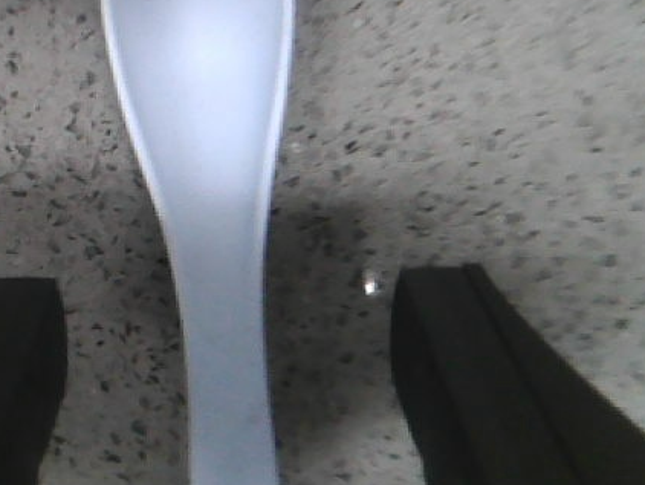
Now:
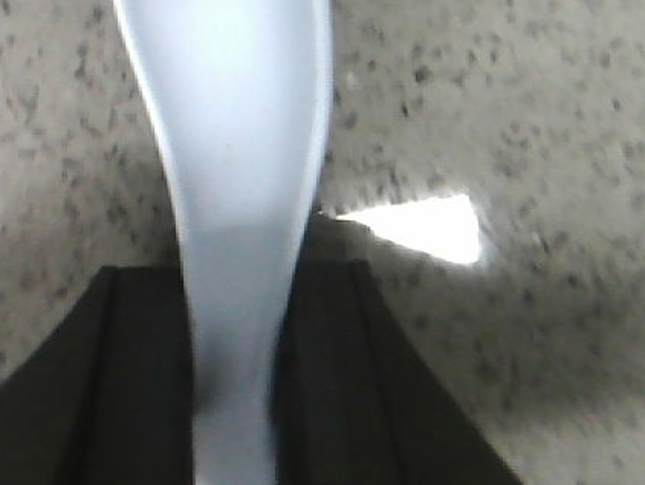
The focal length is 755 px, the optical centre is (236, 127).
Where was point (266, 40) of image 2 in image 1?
[235, 107]
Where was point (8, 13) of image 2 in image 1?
[14, 72]
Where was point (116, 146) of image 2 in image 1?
[98, 190]
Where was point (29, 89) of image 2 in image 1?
[26, 138]
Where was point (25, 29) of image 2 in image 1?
[27, 87]
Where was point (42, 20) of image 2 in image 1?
[42, 81]
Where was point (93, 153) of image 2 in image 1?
[77, 196]
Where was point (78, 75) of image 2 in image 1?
[70, 128]
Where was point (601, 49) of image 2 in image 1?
[488, 136]
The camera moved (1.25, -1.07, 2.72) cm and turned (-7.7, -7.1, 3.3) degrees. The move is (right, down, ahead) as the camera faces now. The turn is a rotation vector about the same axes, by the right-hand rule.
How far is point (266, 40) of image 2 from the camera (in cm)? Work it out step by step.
Match in image 1: (235, 107)
Lens distortion: small
Without the rotation = (235, 107) rotated by (7.7, 7.1, -3.3) degrees = (326, 1)
Shift in x = 326 − 266 = 60 px
Pixels from centre = 326 − 236 = 90 px
Depth = (focal length × move right − pixels from centre × move ahead) ÷ shift = (755 × 1.25 − 90 × 2.72) ÷ 60 = (943.75 − 244.8) ÷ 60 = 698.95 ÷ 60 = 11.6 cm
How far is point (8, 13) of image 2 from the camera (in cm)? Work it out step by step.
Match in image 1: (14, 72)
Lens distortion: small
Without the rotation = (14, 72) rotated by (7.7, 7.1, -3.3) degrees = (104, -18)
Shift in x = 104 − 8 = 96 px
Pixels from centre = 104 − 236 = -132 px
Depth = (focal length × move right − pixels from centre × move ahead) ÷ shift = (755 × 1.25 − (-132) × 2.72) ÷ 96 = (943.75 − (-359.04)) ÷ 96 = 1302.79 ÷ 96 = 13.6 cm
